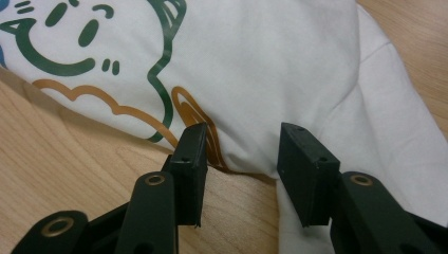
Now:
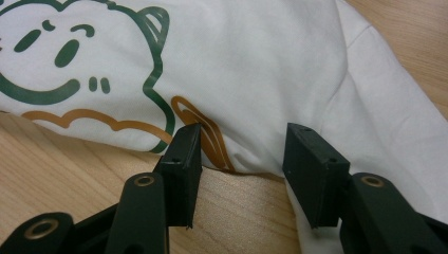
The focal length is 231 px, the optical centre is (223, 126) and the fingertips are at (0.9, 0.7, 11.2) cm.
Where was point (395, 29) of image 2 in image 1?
[417, 48]
